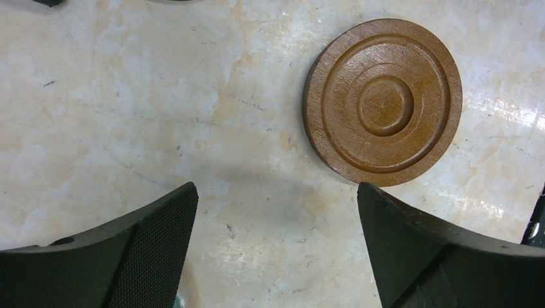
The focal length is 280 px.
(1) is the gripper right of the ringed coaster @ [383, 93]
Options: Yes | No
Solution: No
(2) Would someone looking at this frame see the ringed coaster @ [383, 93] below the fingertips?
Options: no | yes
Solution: no
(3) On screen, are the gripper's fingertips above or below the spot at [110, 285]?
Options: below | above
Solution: above
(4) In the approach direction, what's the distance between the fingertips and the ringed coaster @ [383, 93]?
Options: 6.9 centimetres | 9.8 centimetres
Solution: 6.9 centimetres
